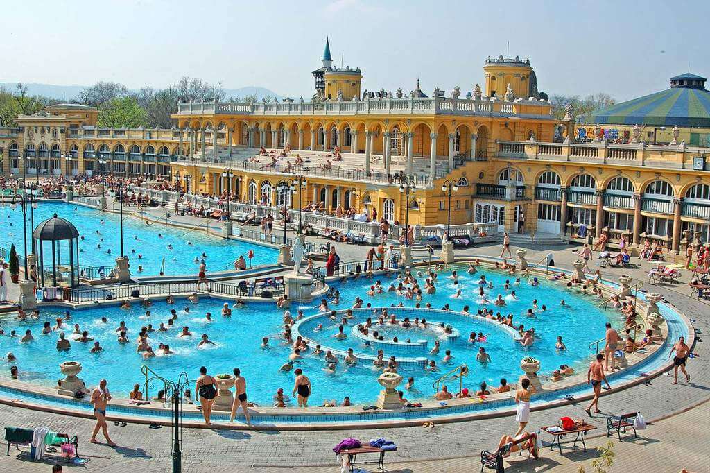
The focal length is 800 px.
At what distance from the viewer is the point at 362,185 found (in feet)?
168

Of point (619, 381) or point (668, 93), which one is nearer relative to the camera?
point (619, 381)

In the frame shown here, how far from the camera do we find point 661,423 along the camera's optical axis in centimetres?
1867

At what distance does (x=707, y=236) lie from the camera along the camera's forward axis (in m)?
39.9

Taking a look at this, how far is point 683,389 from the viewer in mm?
21141

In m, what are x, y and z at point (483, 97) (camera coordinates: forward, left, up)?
(54.66, -8.84, 9.55)

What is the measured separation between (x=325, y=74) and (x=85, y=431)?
55.5 meters

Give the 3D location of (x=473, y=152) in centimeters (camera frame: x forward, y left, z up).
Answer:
(5022, -751, 528)

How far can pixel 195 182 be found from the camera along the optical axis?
66.8 metres

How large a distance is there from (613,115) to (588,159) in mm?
26052

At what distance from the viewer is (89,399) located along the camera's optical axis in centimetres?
1934

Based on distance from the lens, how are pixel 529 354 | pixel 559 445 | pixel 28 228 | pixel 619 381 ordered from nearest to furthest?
pixel 559 445 → pixel 619 381 → pixel 529 354 → pixel 28 228

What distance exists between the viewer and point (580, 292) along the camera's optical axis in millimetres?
34594

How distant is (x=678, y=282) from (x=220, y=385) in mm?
24246

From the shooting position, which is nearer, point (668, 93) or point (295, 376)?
point (295, 376)

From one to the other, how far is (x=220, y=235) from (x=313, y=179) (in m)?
9.27

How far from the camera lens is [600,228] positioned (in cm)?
4497

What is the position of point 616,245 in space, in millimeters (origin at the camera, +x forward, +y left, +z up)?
(43562, -14337, -513)

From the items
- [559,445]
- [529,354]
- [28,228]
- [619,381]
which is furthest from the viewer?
[28,228]

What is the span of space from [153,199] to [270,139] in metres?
11.5

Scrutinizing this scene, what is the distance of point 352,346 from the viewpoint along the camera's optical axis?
2628cm

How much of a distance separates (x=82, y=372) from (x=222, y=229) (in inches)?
1002

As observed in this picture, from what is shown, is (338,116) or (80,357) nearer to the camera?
(80,357)
